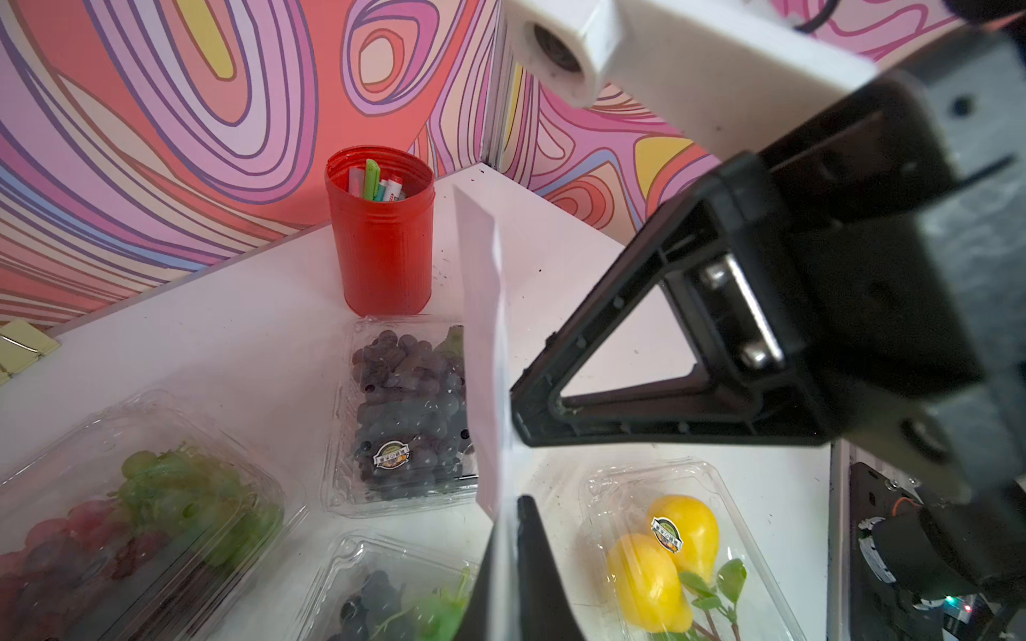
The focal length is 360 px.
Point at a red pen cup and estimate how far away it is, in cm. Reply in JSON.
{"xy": [383, 250], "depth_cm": 37.3}
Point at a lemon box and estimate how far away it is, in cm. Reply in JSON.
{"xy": [677, 548], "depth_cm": 27.2}
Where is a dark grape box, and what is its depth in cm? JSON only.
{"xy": [407, 410], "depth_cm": 29.6}
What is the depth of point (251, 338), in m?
0.390
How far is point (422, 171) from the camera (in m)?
0.395
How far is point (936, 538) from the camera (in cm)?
30.7
